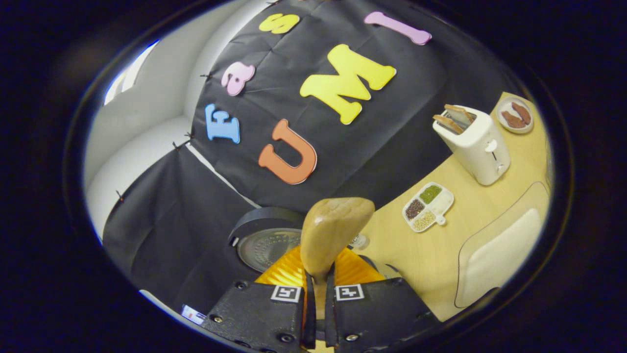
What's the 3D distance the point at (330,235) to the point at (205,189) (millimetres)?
1219 mm.
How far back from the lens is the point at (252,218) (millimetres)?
305 mm.
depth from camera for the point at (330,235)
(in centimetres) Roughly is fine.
8 cm.
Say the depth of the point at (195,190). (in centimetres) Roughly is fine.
96 cm.
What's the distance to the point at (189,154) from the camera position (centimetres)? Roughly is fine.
90 cm.
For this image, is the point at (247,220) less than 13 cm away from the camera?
No.
